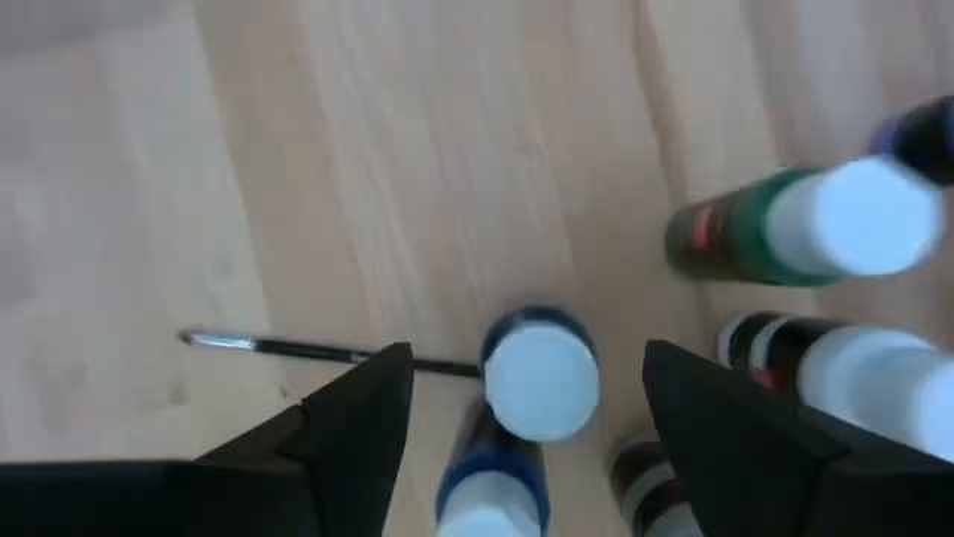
<question>The distance from the gripper fingertips to the thin paintbrush is what? Measure in centimetres.</question>
<answer>approx 17.9 centimetres</answer>
<question>What's the z-distance of the green paint bottle from the camera? Measure in centimetres.</question>
<answer>11.0 centimetres.</answer>
<question>the move, not forward, that aims the claw at the green paint bottle? Measure in centimetres.</question>
<answer>Move the gripper 6.6 centimetres right and 2.7 centimetres up.</answer>
